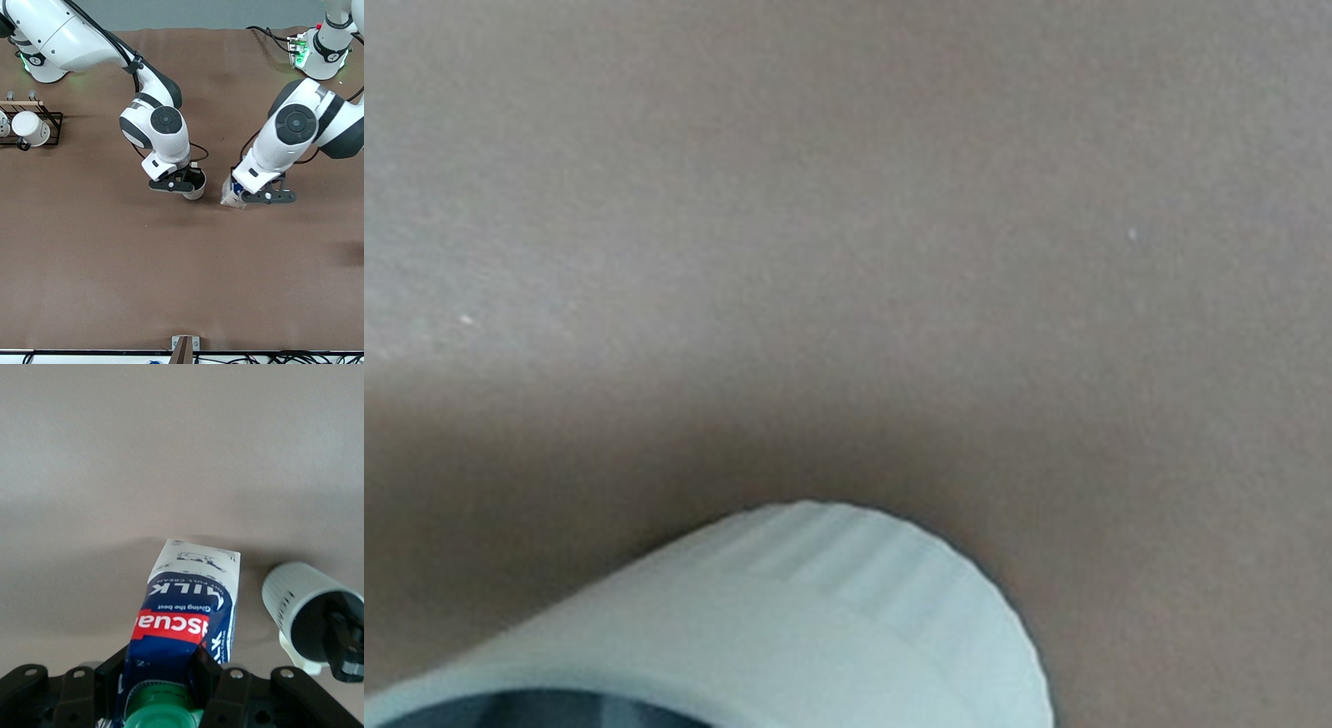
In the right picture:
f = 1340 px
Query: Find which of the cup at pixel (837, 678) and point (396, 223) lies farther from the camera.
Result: point (396, 223)
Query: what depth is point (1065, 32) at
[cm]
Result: 19.8 cm
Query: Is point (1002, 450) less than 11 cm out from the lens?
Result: no
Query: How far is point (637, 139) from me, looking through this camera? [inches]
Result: 8.4 in
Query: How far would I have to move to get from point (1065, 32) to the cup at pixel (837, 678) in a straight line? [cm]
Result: 10.5 cm
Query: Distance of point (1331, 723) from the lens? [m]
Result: 0.199 m
